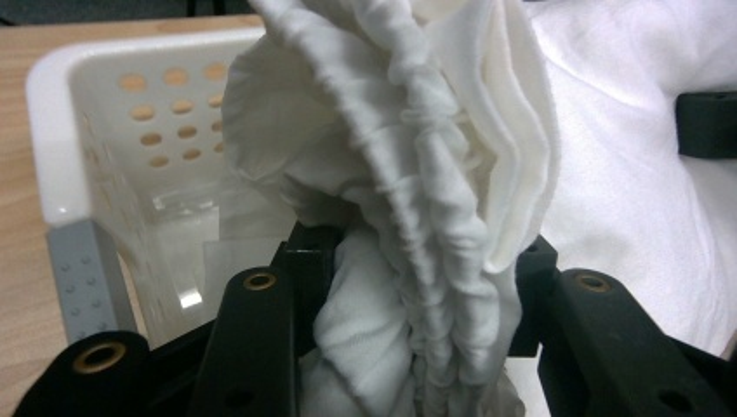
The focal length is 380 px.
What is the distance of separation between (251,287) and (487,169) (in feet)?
0.164

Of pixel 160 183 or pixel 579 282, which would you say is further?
pixel 160 183

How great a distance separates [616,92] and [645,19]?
2.7cm

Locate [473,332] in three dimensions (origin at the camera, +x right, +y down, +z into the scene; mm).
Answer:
(19, 22, 68)

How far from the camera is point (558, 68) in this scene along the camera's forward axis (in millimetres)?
126

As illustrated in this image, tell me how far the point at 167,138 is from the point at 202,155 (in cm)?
2.0

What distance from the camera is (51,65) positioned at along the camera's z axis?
11.9cm

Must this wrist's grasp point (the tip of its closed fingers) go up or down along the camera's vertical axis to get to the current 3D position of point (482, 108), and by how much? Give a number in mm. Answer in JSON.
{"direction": "up", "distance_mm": 19}

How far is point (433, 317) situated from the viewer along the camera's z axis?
7.0 cm

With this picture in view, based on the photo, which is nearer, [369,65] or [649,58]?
[369,65]

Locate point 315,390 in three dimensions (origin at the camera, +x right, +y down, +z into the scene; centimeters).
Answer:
(-1.0, 3.5, 7.2)

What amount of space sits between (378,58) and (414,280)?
0.042m

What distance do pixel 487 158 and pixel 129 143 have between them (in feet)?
0.507

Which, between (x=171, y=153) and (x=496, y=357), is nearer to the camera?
(x=496, y=357)

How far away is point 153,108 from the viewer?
0.501 feet

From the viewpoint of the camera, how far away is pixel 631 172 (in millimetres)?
125

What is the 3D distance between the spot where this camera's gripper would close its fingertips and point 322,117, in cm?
4.0

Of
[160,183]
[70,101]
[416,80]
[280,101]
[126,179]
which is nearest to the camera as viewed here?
[416,80]

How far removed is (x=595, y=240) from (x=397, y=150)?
0.087 meters

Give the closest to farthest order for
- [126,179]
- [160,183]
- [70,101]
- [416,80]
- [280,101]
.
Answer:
1. [416,80]
2. [280,101]
3. [70,101]
4. [126,179]
5. [160,183]

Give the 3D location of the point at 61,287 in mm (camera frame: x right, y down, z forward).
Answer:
(-74, 19, 91)

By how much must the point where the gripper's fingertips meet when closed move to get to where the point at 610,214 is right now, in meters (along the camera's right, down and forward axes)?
(0.068, 0.000, 0.009)

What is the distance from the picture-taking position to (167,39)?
13.7cm

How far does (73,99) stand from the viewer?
119mm

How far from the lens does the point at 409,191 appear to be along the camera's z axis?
0.215 feet

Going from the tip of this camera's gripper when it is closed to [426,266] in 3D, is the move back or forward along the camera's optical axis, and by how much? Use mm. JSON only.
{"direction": "back", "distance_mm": 44}

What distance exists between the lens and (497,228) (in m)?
0.067
